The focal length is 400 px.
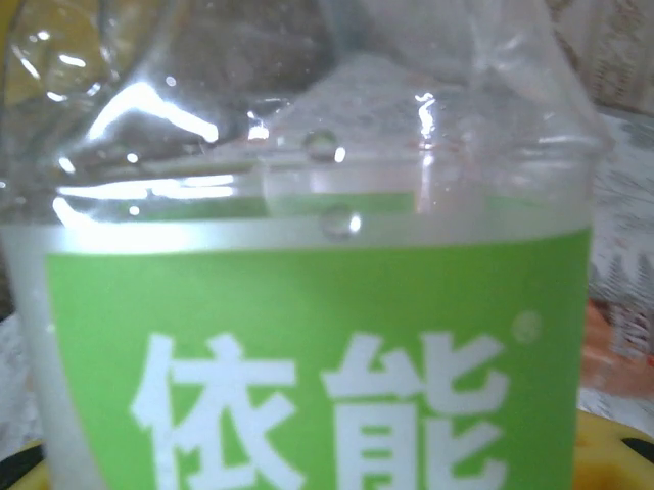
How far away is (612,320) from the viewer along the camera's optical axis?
236 millimetres

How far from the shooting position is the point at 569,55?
1.450 feet

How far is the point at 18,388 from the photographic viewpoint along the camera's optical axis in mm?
448

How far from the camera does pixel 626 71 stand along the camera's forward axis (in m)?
0.41

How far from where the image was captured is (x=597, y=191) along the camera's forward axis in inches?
14.25

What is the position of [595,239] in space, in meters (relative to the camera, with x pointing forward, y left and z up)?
(0.334, -0.224, 0.005)

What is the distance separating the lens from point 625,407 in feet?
0.85

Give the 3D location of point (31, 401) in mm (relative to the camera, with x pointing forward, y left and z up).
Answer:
(430, 326, -171)

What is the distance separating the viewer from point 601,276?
31.4cm

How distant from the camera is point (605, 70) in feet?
1.39

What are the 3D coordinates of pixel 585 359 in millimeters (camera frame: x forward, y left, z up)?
(235, -152, -69)

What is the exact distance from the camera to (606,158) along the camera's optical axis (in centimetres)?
38.0
